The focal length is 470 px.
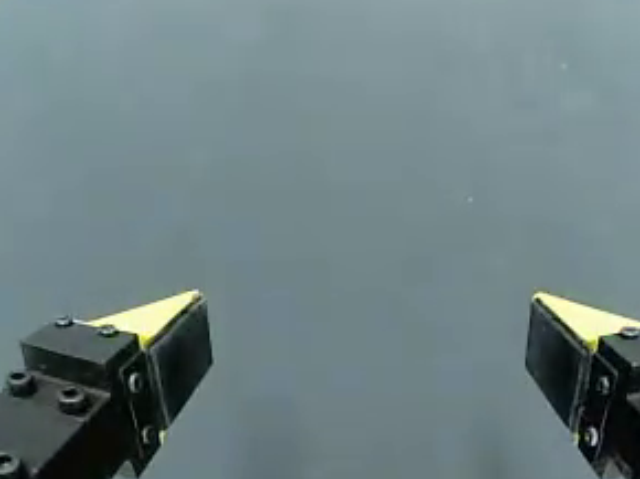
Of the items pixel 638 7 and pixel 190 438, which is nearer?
pixel 190 438

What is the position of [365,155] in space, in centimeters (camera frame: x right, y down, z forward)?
(2.7, -5.0, 27.5)

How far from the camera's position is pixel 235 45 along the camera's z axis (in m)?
0.323

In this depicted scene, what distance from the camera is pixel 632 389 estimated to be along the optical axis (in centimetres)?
6.6

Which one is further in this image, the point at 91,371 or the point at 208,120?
the point at 208,120

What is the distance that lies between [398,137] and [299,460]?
0.633 ft

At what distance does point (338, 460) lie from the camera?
0.211m

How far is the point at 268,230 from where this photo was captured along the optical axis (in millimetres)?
262

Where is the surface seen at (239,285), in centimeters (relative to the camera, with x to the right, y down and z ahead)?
(-4.3, 2.6, 25.0)

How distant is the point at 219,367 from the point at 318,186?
0.117 m

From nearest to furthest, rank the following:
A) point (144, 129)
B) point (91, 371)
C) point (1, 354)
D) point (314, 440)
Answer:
point (91, 371)
point (314, 440)
point (1, 354)
point (144, 129)

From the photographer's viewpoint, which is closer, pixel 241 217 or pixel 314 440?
pixel 314 440

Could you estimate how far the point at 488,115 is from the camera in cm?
27.8

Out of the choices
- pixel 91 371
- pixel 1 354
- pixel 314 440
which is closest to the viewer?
pixel 91 371

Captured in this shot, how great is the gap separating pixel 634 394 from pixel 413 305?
172mm

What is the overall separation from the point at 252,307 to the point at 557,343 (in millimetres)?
173

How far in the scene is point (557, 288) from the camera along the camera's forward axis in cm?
23.1

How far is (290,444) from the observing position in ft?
0.707

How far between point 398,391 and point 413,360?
0.69 inches

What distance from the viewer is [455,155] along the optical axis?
27.0cm

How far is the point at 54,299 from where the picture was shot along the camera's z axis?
254 mm

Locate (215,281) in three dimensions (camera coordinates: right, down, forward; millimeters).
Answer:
(-57, 24, 253)
